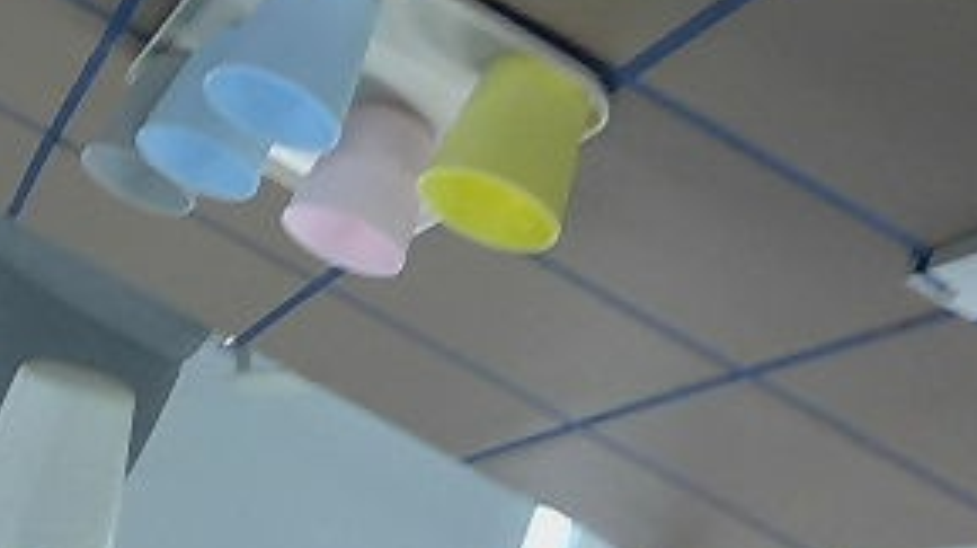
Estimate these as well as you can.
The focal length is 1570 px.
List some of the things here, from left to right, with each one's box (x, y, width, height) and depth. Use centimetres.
light blue plastic cup: [135, 30, 135, 173], 89.7 cm
pink plastic cup: [281, 101, 155, 176], 90.1 cm
yellow plastic cup: [419, 54, 173, 200], 77.9 cm

